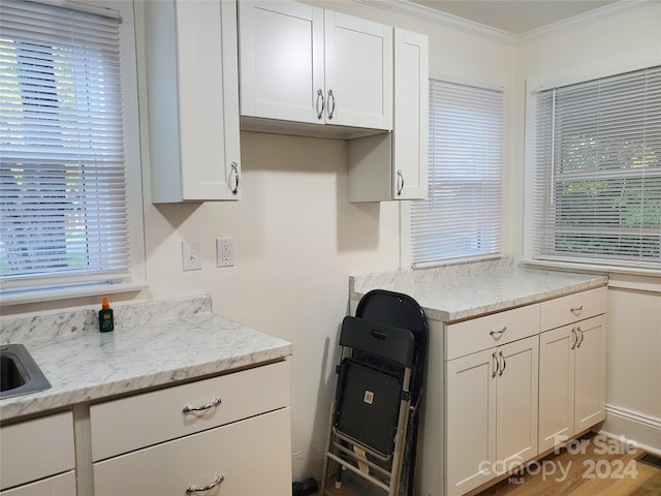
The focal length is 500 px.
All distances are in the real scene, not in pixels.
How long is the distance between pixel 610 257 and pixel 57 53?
9.85 ft

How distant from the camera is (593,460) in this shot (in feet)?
9.18

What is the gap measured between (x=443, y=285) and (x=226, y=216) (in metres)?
1.29

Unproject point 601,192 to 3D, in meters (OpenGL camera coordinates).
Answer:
(1.63, 0.33, -3.02)

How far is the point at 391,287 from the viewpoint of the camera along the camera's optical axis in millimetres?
2807

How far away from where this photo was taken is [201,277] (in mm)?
2203

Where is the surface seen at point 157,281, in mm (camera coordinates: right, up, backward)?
(-719, -139, -2092)

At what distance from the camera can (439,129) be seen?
304cm

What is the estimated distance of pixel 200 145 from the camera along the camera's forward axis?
5.96ft

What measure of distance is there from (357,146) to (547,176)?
4.80ft

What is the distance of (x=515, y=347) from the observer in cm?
246

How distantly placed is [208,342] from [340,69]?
1.27 meters

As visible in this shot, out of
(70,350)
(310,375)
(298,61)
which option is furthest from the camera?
(310,375)

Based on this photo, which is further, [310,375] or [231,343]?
[310,375]

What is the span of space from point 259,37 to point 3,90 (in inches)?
36.4

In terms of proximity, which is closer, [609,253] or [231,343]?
[231,343]

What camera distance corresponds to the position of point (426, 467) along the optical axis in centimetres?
231

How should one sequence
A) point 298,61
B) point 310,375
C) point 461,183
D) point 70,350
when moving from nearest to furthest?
point 70,350, point 298,61, point 310,375, point 461,183

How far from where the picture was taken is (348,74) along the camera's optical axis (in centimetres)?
221

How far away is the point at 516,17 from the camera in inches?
119

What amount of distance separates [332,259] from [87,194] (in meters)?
1.19

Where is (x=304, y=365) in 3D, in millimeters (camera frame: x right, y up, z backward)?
(-134, -595, -2557)
